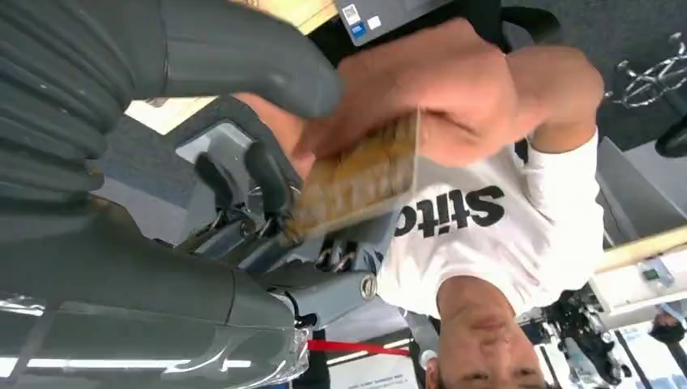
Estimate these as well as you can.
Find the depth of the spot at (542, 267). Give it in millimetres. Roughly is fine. 610 millimetres
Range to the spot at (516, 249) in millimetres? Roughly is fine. 619 millimetres
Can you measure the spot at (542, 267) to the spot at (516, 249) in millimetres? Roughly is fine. 52 millimetres
